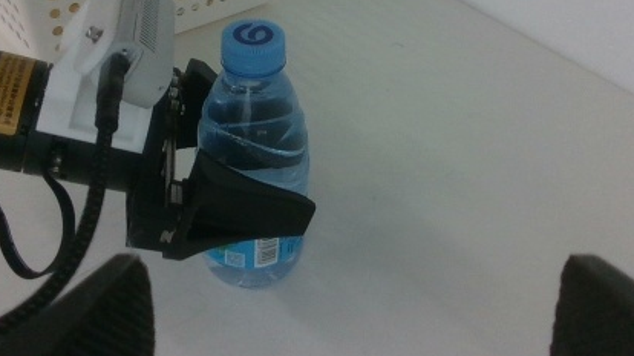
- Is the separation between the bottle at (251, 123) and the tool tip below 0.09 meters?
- No
